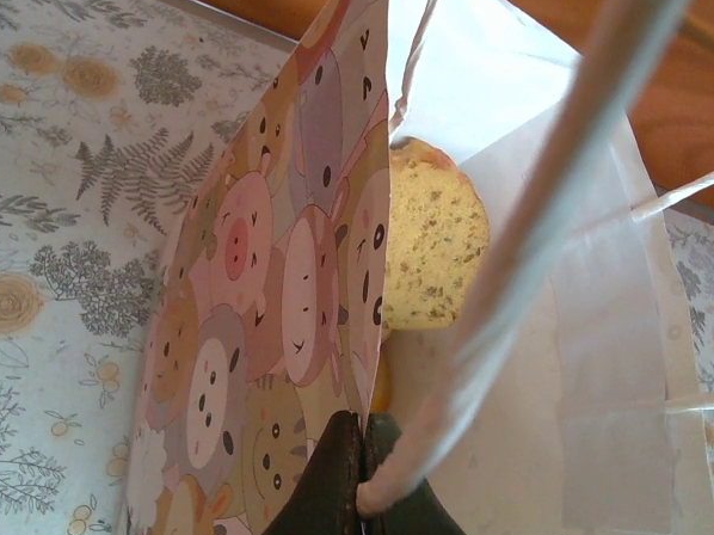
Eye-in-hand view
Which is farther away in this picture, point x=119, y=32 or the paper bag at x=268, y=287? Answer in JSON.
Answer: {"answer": "point x=119, y=32"}
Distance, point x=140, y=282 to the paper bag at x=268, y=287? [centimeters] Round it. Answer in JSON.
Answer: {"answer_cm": 22}
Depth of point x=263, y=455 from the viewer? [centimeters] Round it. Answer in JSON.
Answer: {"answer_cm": 14}
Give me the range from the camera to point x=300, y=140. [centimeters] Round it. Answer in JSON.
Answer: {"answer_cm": 15}
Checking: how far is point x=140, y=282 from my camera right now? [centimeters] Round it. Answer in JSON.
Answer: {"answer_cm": 33}
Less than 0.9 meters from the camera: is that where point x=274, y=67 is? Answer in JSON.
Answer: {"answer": true}
